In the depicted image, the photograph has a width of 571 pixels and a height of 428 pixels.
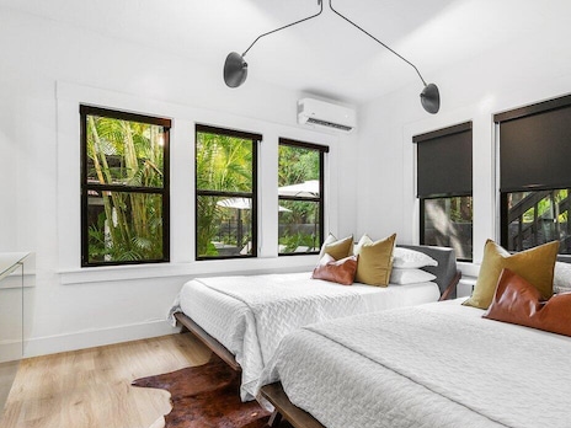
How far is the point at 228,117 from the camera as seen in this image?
412 cm

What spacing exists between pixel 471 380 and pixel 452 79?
10.8 feet

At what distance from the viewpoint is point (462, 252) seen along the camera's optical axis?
3678 mm

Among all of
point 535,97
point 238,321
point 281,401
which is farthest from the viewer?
point 535,97

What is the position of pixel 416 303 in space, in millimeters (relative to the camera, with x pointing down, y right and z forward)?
(786, 1157, 3193)

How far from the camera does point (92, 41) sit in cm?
353

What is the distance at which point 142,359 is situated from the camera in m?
3.16

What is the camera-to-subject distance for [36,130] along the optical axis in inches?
131

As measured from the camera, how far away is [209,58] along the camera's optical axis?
3876 mm

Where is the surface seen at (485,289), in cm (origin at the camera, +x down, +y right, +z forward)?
(49, 131, 232)

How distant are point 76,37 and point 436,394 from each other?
3838mm

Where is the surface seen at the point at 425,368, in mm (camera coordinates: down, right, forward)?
(580, 526, 1354)

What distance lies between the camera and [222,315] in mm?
2695

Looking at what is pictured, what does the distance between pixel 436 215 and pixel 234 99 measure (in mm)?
2539

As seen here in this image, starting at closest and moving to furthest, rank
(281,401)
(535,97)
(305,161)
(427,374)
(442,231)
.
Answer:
(427,374), (281,401), (535,97), (442,231), (305,161)

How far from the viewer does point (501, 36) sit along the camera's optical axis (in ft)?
10.1

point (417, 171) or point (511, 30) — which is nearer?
point (511, 30)

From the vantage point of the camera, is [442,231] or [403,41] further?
[442,231]

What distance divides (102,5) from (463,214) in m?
3.61

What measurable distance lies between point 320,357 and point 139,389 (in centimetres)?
158

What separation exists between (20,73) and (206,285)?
2253 mm

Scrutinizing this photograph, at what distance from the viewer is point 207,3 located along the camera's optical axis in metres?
2.88

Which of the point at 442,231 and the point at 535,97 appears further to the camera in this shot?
the point at 442,231
